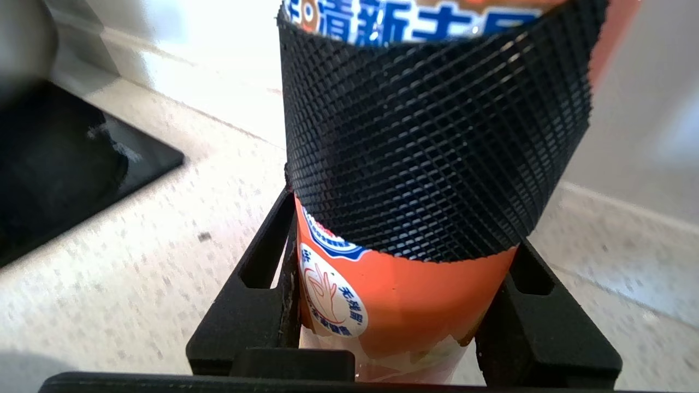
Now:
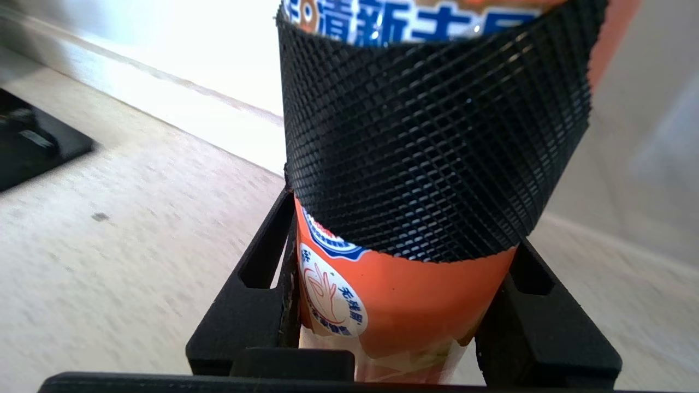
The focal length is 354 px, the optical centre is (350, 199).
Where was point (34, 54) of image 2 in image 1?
[109, 65]
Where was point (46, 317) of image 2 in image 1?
[174, 351]
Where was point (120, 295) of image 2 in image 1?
hidden
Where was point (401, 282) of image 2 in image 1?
moved
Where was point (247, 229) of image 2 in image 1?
hidden
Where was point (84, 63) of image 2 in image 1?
[158, 72]
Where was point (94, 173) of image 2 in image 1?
[188, 188]
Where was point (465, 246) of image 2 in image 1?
on the gripper
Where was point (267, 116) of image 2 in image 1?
hidden
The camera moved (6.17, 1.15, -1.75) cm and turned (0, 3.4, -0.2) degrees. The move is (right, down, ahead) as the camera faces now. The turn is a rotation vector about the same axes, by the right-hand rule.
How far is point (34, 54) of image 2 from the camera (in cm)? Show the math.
Match in image 1: (109, 65)
Lens distortion: small
Corrected for the turn = (109, 65) rotated by (0, -3.4, 0.2) degrees = (77, 58)
Disparity in x = 77 − 34 = 43 px
Pixels from centre = 77 − 350 = -273 px
Depth = (focal length × move right − pixels from centre × move ahead) ÷ disparity = (354 × 6.17 − (-273) × (-1.75)) ÷ 43 = (2184.18 − 477.75) ÷ 43 = 1706.43 ÷ 43 = 39.7 cm
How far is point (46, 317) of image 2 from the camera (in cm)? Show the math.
Match in image 1: (174, 351)
Lens distortion: small
Corrected for the turn = (174, 351) rotated by (0, -3.4, 0.2) degrees = (146, 355)
Disparity in x = 146 − 46 = 100 px
Pixels from centre = 146 − 350 = -204 px
Depth = (focal length × move right − pixels from centre × move ahead) ÷ disparity = (354 × 6.17 − (-204) × (-1.75)) ÷ 100 = (2184.18 − 357) ÷ 100 = 1827.18 ÷ 100 = 18.3 cm
